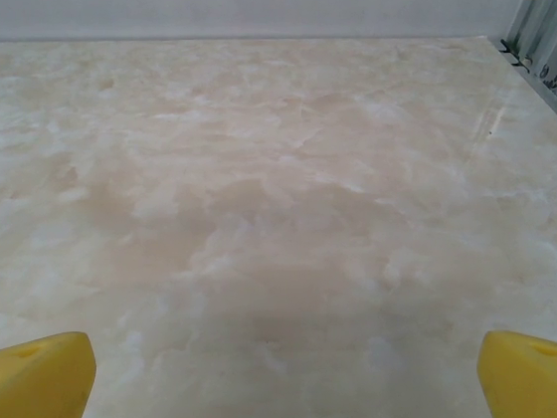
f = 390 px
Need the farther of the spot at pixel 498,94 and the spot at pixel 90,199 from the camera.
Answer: the spot at pixel 498,94
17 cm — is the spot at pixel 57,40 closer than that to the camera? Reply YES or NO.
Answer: NO
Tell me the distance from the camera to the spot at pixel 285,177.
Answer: around 25.6 cm
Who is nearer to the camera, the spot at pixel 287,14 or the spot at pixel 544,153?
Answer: the spot at pixel 544,153
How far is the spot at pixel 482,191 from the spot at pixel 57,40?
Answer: around 42.4 cm
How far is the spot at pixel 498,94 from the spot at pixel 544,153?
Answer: around 7.9 cm
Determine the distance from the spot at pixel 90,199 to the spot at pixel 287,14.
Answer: around 29.6 cm
